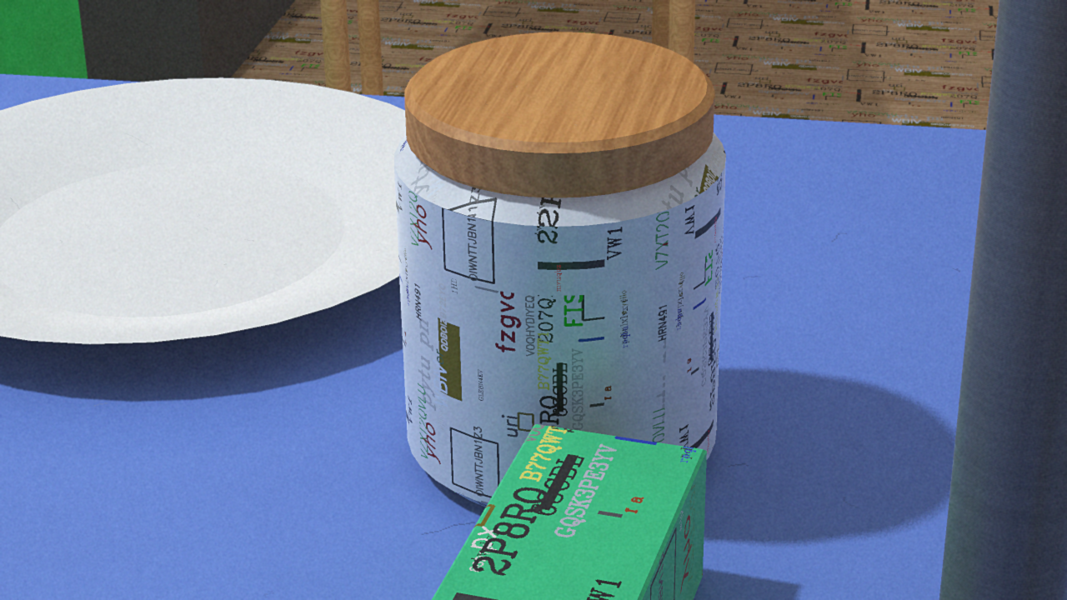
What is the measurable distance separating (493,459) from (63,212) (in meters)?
0.246

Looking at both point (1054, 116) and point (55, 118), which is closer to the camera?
point (1054, 116)

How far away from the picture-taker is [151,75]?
8.939 ft

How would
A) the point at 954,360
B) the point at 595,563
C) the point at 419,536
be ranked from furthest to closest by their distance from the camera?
1. the point at 954,360
2. the point at 419,536
3. the point at 595,563

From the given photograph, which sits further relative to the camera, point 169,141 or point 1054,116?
point 169,141

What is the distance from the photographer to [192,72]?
2.711m

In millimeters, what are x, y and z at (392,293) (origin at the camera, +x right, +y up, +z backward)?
(-46, 2, -660)

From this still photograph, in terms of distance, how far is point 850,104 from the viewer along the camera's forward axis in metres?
2.720

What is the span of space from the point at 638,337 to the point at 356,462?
101mm

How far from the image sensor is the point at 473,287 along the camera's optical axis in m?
0.510

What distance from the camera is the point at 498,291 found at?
50.7 centimetres

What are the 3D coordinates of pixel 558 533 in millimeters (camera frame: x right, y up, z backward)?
(6, -54, -468)

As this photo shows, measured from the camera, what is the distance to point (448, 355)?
52.5cm

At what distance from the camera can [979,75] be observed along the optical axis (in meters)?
2.808

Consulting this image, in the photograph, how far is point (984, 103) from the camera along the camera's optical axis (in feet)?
8.913

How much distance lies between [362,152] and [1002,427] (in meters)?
0.430
